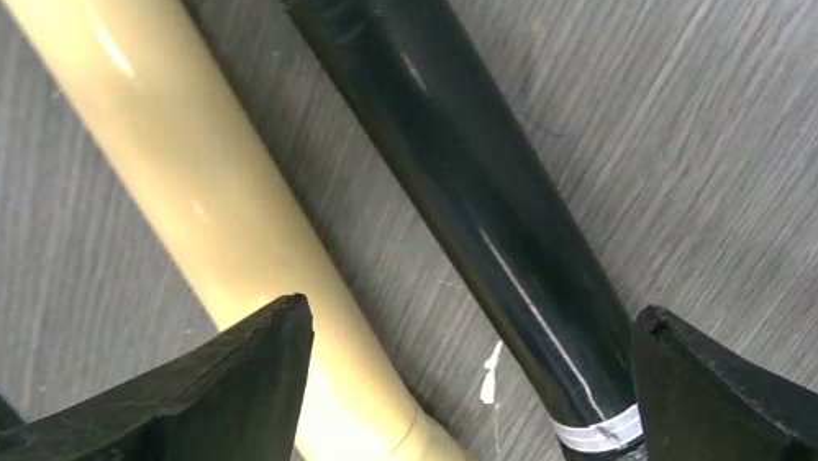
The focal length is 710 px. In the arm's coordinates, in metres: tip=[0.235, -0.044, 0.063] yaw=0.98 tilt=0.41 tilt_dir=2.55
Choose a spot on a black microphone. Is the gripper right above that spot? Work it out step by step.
Black microphone: at (469, 178)
Going straight down, the gripper lands at: (470, 262)
Gap right in the picture ≈ 0.000 m
Gap up in the picture ≈ 0.022 m
Picture right, in the arm's axes = (cos(yaw), sin(yaw)) = (cos(0.98), sin(0.98)) = (0.557, 0.830)
Picture up, in the arm's axes = (-sin(yaw), cos(yaw)) = (-0.830, 0.557)
Move = gap right × picture right + gap up × picture up = 0.000 × (0.557, 0.830) + 0.022 × (-0.830, 0.557) = (-0.018, 0.012) m
New position = tip + move = (0.235, -0.044) + (-0.018, 0.012) = (0.217, -0.032) m
Distance to move = √((-0.018)² + 0.012²) = 0.022 m
Lined up (within 0.02 m)? 0.022 ≥ 0.02, so no
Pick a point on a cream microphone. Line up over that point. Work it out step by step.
Cream microphone: at (174, 146)
Going straight down, the gripper lands at: (470, 262)
Gap right in the picture ≈ -0.066 m
Gap up in the picture ≈ 0.029 m
Picture right, in the arm's axes = (cos(yaw), sin(yaw)) = (cos(0.98), sin(0.98)) = (0.557, 0.830)
Picture up, in the arm's axes = (-sin(yaw), cos(yaw)) = (-0.830, 0.557)
Move = gap right × picture right + gap up × picture up = -0.066 × (0.557, 0.830) + 0.029 × (-0.830, 0.557) = (-0.061, -0.039) m
New position = tip + move = (0.235, -0.044) + (-0.061, -0.039) = (0.174, -0.083) m
Distance to move = √((-0.061)² + (-0.039)²) = 0.072 m
Lined up already (within 0.02 m)? 0.072 ≥ 0.02, so no
